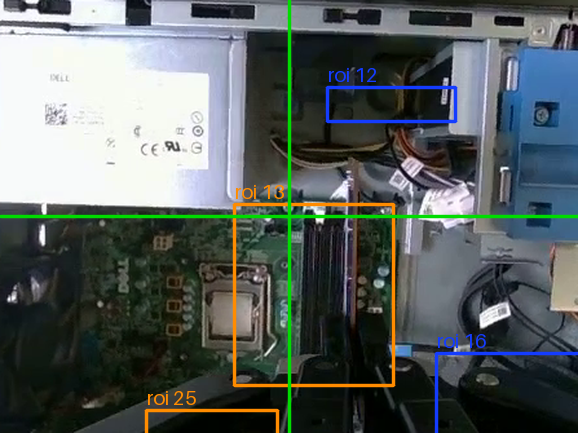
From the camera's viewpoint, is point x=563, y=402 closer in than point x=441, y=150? Yes.
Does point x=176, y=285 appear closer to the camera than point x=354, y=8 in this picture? No.
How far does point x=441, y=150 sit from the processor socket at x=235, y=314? 19.3 cm.
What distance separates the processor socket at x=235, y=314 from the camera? 38.7 cm.
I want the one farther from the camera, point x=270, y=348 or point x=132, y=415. Point x=270, y=348.
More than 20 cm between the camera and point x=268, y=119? Yes.
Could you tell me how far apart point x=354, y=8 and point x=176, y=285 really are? 24.7 cm.
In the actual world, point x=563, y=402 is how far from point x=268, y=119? 27.3 cm.
